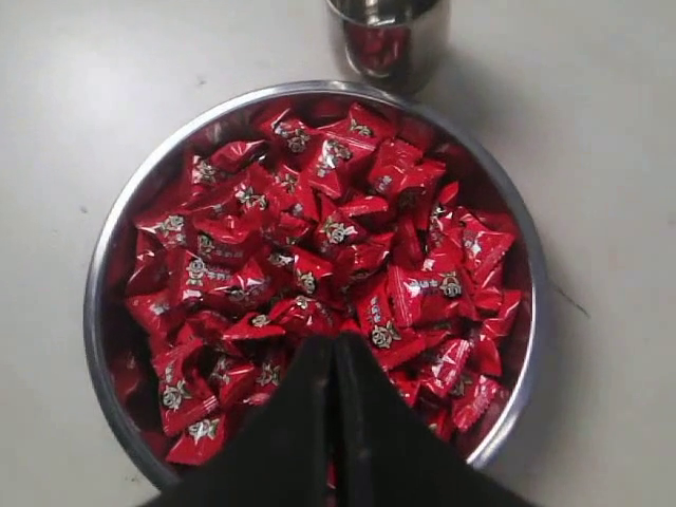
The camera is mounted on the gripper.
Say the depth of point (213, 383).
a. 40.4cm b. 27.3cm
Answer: b
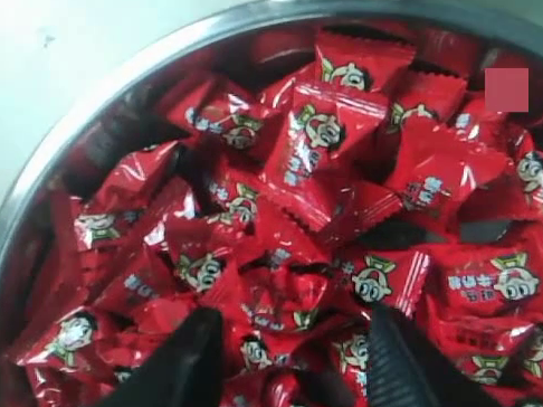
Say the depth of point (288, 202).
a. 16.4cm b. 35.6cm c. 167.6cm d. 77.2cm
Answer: a
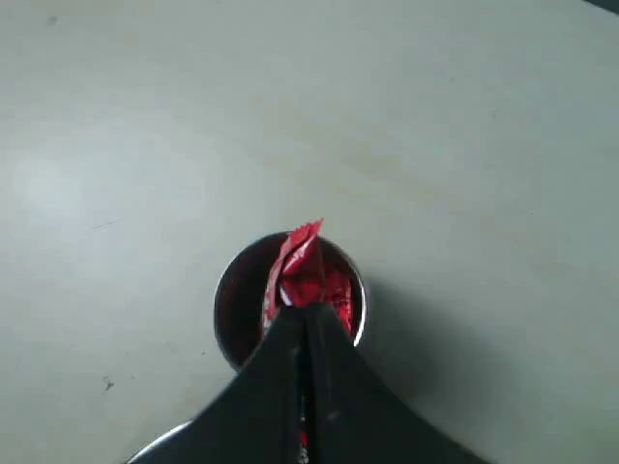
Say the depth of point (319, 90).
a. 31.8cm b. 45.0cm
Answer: a
